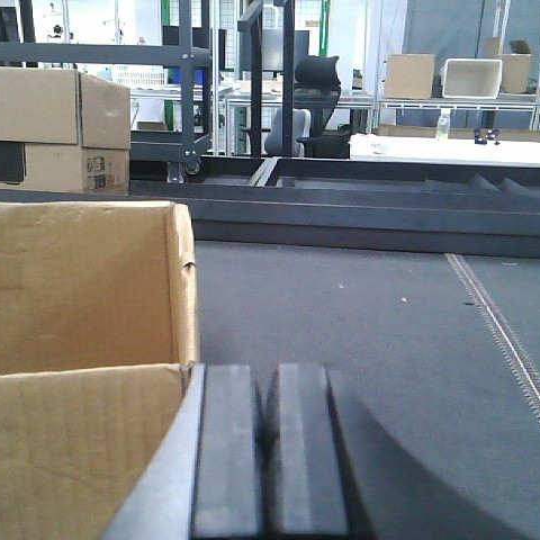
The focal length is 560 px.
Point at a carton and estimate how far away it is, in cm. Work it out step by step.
Position in the image: (45, 129)
Endpoints: (11, 186), (16, 68)
Apparent size = √((16 − 11)² + (186 − 68)²) = 118 px
Physical size ≈ 22.9 cm
Distance = focal length × physical size ÷ apparent size = 560 × 22.9 ÷ 118 = 108.7 cm
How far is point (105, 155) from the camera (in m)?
1.160
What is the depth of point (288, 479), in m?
0.078
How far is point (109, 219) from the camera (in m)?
0.520
